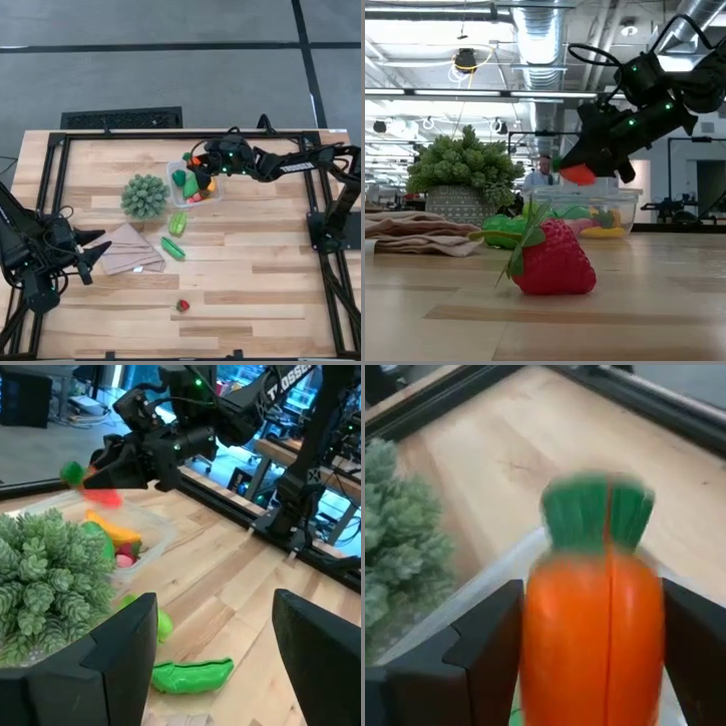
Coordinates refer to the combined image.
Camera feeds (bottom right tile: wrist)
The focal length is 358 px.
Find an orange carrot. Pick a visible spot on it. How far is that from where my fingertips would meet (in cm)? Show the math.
Where the fingertips would meet: pixel (589, 591), depth ≈ 10.9 cm
Orange carrot: pixel (593, 627), depth ≈ 7.8 cm
Forward = object depth - fingertip depth = 7.8 - 10.9 = -3.1 cm
Right of the fingertips ≈ -0.2 cm
Down from the fingertips ≈ 0.3 cm
Total distance = √(forward² + right² + down²) = √((-3.1)² + (-0.2)² + 0.3²) = 3.1 cm
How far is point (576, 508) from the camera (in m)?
0.098
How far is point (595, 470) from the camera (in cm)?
31.6
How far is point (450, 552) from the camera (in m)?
0.198
